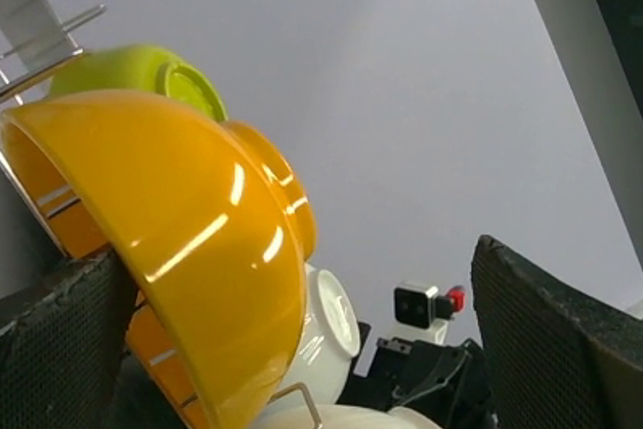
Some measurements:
Edge to edge, the orange-yellow bowl at column 201, row 208 spans 9.1 centimeters.
From the viewpoint of this photo, the orange-yellow bowl at column 201, row 208 is 15.5 centimeters away.
